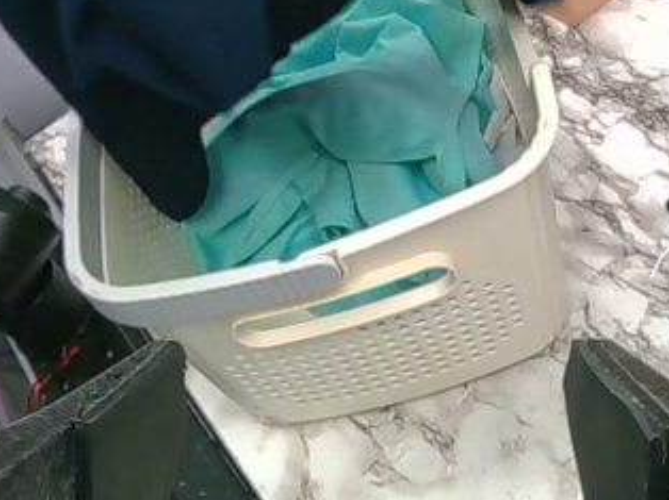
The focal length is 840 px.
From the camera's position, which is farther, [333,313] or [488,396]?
[488,396]

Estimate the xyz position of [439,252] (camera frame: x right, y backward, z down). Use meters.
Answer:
(0.052, -0.409, 0.001)

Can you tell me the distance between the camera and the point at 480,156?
53.9 cm

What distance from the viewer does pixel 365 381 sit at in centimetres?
50.7

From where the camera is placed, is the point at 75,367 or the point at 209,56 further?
the point at 75,367

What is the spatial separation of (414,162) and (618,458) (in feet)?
1.45

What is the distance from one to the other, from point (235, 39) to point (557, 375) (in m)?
0.30

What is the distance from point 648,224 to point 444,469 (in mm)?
220

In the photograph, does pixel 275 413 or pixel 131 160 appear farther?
pixel 275 413

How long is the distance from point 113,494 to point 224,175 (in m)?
0.51

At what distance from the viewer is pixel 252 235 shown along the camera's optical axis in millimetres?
592

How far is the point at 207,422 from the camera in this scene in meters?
0.59

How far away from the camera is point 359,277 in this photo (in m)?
0.41

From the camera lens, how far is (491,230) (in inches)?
15.96

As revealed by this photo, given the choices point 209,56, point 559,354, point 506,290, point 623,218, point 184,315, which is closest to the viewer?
point 209,56

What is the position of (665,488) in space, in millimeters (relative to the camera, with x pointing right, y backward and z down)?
(37, -91, 27)

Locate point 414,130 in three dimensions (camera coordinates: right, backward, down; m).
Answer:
(0.053, -0.547, -0.078)

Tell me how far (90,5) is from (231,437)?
1.050 ft

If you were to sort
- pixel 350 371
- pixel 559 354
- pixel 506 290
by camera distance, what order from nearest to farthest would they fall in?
pixel 506 290, pixel 350 371, pixel 559 354

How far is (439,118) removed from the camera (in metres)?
0.55

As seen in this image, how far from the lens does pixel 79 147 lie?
495 millimetres

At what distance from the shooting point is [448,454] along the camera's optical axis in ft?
1.71

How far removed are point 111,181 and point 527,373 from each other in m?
0.28
